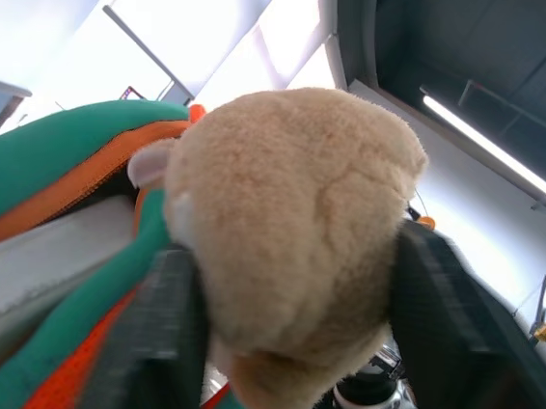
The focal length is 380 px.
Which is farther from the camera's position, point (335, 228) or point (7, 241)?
point (7, 241)

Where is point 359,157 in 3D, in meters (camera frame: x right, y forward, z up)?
(0.019, 0.085, 0.010)

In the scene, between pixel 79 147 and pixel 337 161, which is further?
pixel 79 147

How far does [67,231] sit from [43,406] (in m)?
0.049

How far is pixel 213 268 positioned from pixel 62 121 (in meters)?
0.081

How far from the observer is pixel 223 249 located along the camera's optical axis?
0.075 metres

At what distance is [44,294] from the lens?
3.77 inches

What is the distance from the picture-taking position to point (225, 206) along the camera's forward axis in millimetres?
77

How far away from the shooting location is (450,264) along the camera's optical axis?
7.4cm

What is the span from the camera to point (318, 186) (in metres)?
0.077

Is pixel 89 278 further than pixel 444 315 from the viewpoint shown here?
Yes

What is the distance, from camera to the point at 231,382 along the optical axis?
94 millimetres

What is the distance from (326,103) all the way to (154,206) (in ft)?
0.178

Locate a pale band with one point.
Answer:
(28, 271)

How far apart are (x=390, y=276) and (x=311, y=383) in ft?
0.111

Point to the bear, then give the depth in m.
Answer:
(287, 242), 0.074 m

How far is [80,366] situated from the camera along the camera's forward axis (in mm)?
82

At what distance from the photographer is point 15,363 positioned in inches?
3.32

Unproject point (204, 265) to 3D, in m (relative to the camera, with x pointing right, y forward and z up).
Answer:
(-0.014, 0.077, -0.013)
